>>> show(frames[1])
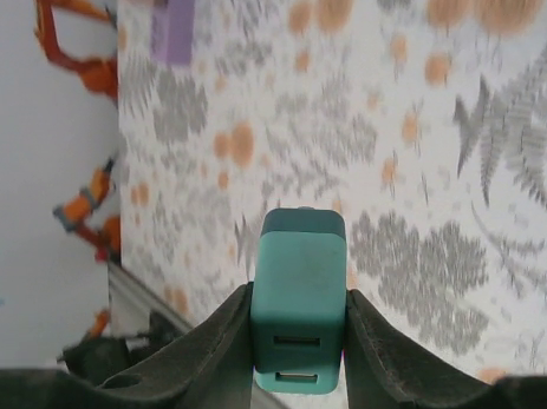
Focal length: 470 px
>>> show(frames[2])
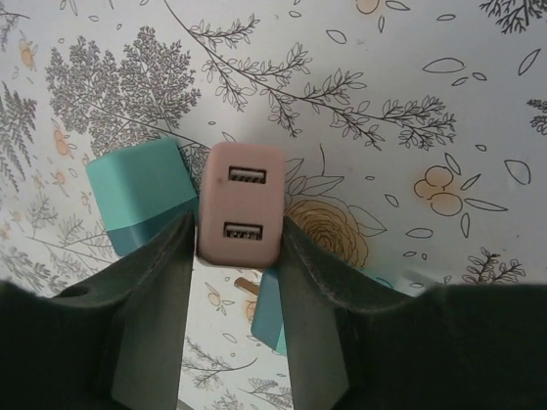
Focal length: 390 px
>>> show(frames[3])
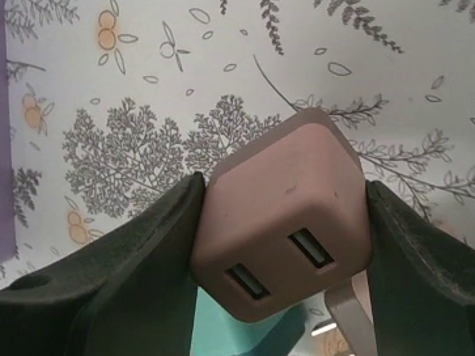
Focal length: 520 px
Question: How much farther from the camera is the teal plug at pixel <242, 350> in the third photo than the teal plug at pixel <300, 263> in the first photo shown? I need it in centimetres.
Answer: 3.4

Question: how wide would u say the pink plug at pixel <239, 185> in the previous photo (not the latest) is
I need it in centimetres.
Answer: 2.7

